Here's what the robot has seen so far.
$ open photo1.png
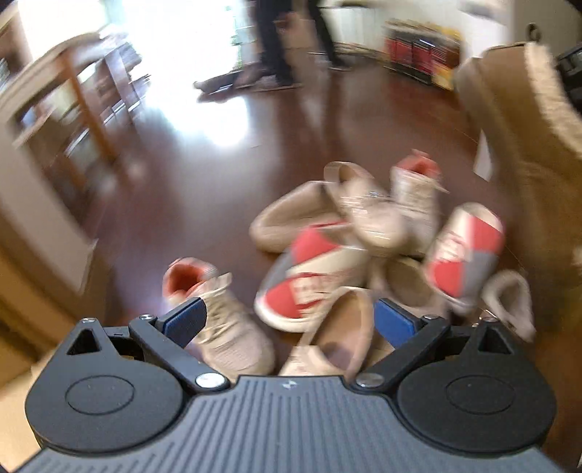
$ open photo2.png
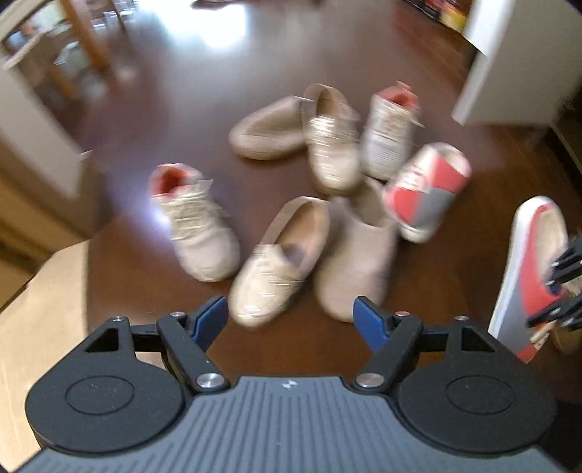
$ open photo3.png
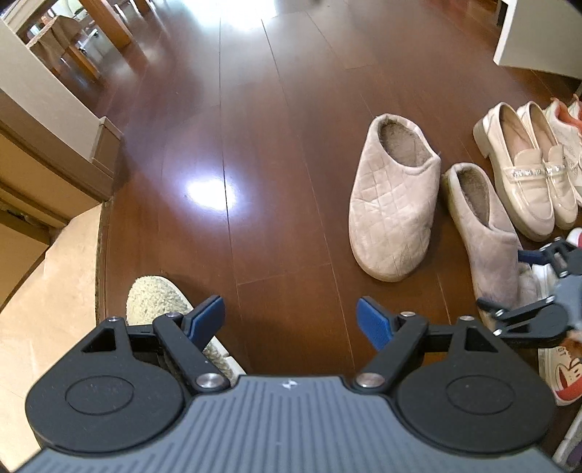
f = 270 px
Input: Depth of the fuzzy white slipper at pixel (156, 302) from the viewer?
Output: Around 13.4 in.
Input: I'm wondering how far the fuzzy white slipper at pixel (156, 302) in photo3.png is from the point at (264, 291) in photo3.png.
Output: About 6.2 in apart.
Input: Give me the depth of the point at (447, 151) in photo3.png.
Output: Roughly 15.7 in from the viewpoint.
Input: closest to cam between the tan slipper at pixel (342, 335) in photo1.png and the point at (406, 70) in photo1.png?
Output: The tan slipper at pixel (342, 335) in photo1.png.
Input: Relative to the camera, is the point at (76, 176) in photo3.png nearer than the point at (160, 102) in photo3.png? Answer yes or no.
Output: yes
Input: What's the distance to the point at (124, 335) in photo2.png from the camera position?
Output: Estimated at 3.0 in.
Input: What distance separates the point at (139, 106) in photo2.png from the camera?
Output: Approximately 26.5 in.
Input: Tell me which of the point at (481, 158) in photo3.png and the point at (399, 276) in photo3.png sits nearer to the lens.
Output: The point at (399, 276) in photo3.png, by the look of it.
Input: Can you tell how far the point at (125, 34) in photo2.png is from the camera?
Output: The point at (125, 34) in photo2.png sits about 40.3 in away.
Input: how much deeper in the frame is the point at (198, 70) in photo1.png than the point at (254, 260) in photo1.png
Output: I'd say 37.4 in.
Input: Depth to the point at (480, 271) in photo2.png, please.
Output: About 17.1 in from the camera.
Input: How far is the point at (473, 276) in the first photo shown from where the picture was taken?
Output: Roughly 13.5 in from the viewpoint.
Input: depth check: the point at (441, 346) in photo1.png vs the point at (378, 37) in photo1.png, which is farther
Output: Probably the point at (378, 37) in photo1.png.
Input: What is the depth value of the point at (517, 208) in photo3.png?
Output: 12.4 in from the camera.
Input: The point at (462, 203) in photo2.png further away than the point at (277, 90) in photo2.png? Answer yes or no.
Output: no
